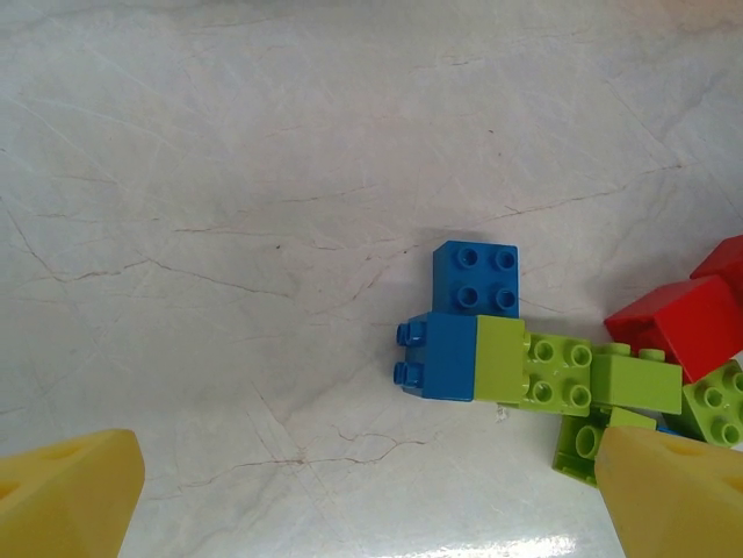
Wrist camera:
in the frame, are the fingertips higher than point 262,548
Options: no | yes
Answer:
yes
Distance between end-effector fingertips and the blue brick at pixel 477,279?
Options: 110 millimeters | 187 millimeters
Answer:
110 millimeters
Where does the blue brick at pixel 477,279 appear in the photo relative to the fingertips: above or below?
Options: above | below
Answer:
above
